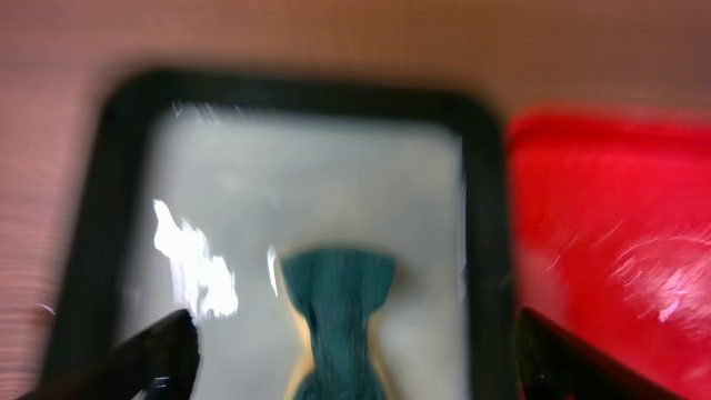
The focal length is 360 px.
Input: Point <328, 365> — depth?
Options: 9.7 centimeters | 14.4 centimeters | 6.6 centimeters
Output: 14.4 centimeters
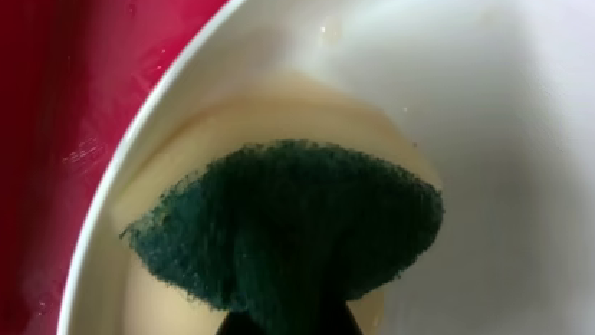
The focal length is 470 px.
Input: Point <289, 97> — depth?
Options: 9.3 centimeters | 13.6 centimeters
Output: 9.3 centimeters
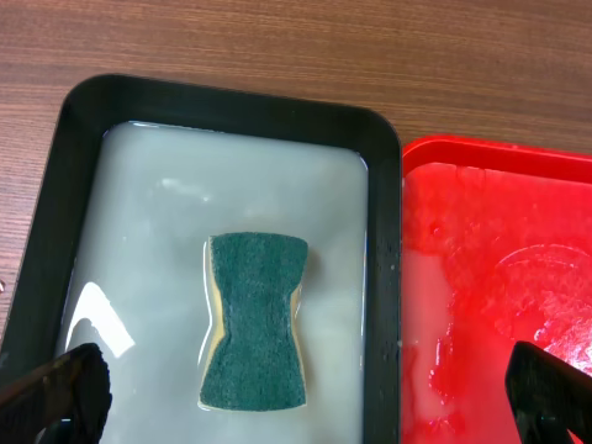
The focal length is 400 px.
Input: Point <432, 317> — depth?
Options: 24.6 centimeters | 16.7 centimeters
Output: 24.6 centimeters
